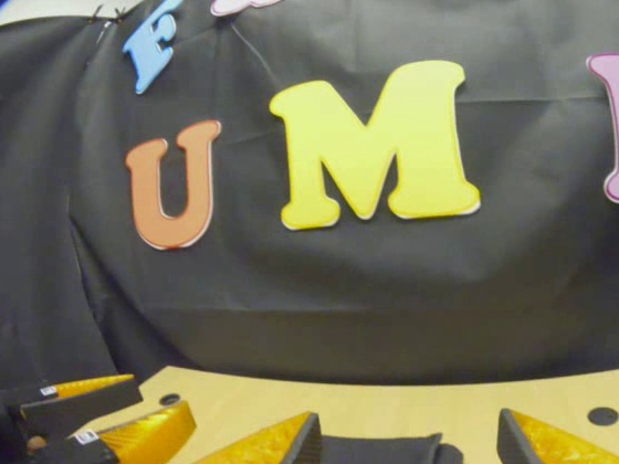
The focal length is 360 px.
> Let me know whether the black cloth wall located at (475, 276) is farther from the camera than 22 cm.
yep
> For this photo, is the point at (459, 388) or the point at (553, 133) closer to the camera?
the point at (553, 133)
> how far away is the black cloth wall located at (475, 276) from the point at (473, 203)
Use cm.
13.7 cm
> Need to know if the point at (208, 430) is further from the camera than the point at (249, 452).
yep
> Work out how far the point at (494, 167) is from the camera's viewpoint. Use cm.
49.7 cm
